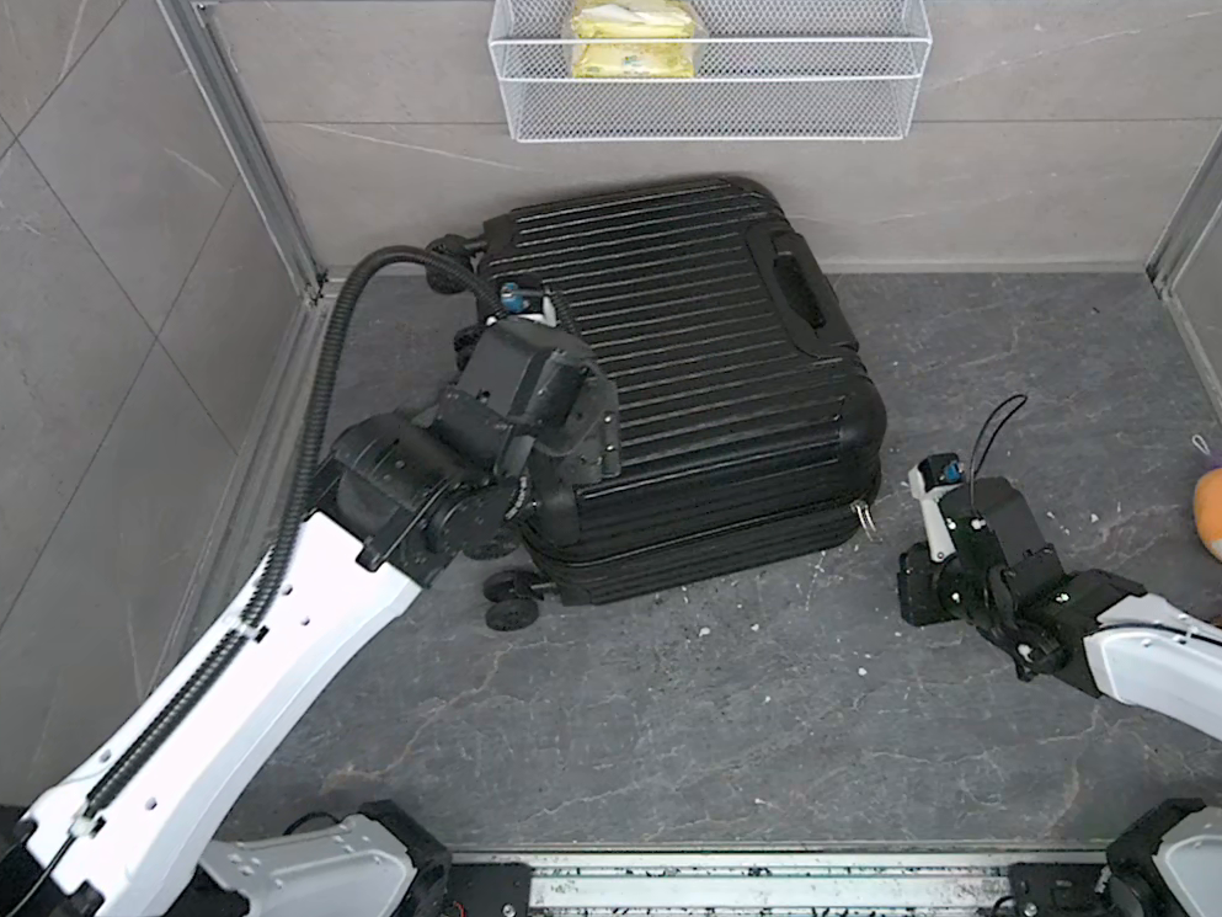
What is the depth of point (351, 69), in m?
1.037
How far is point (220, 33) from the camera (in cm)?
100.1
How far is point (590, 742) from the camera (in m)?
0.844
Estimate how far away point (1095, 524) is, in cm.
98.8
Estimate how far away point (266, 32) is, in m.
0.999
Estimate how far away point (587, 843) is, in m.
0.796
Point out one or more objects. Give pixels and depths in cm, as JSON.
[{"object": "yellow packet in basket", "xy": [614, 36], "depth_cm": 89.0}, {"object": "white wire mesh basket", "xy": [772, 56], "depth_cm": 91.4}]
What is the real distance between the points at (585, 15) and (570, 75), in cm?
5.9
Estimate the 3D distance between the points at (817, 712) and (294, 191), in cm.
90.1
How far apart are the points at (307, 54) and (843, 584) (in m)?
0.837
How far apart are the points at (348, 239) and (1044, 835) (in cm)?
106.1
